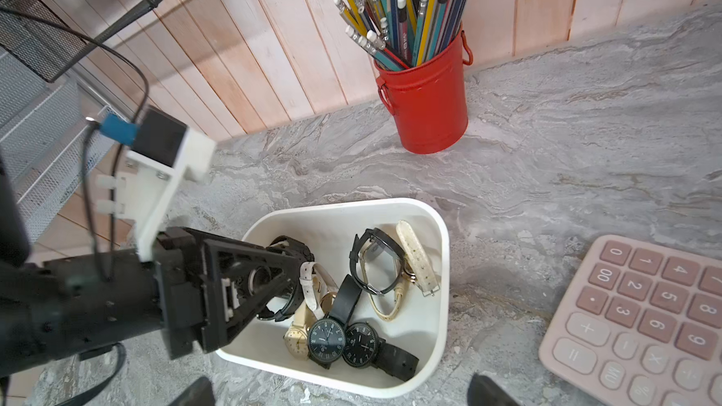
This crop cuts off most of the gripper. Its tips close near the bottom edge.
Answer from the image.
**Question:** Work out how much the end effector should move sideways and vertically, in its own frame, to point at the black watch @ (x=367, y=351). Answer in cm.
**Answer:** The gripper should go 2.0 cm right and 12.6 cm down.

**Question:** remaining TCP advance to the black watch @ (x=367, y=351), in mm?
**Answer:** 132 mm forward.

